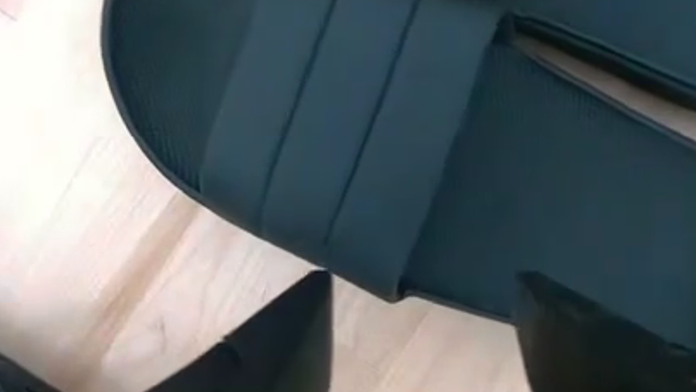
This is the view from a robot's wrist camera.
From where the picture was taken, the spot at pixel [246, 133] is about 16 cm away.
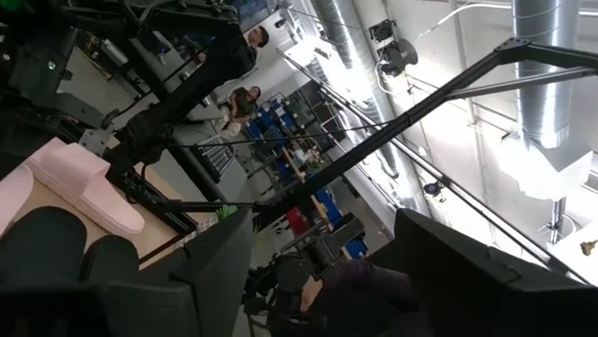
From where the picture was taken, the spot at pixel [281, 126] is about 498 cm away.
